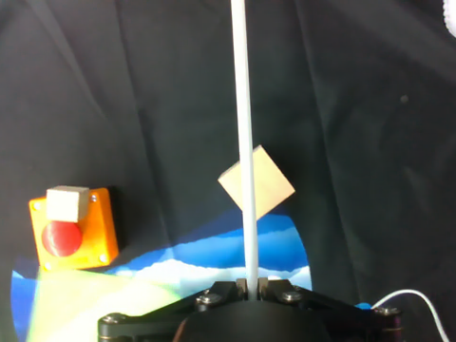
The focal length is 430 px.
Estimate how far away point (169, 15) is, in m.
0.495
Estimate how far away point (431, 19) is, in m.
0.503
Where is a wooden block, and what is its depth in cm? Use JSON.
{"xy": [67, 198], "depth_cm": 41.7}
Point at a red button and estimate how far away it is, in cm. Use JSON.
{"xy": [61, 236], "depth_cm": 42.6}
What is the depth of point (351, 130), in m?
0.512
